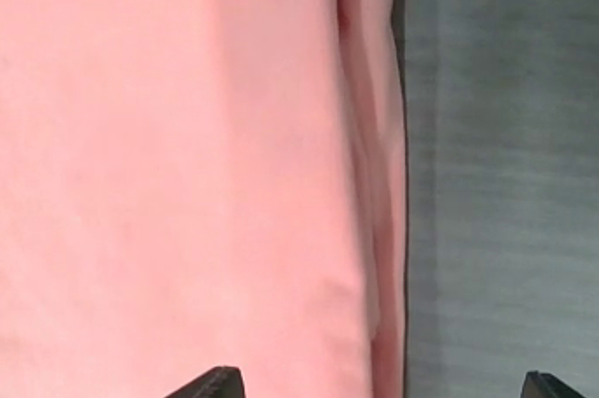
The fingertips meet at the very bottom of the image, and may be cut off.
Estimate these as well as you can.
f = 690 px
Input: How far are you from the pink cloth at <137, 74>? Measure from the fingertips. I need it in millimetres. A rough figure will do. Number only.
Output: 150
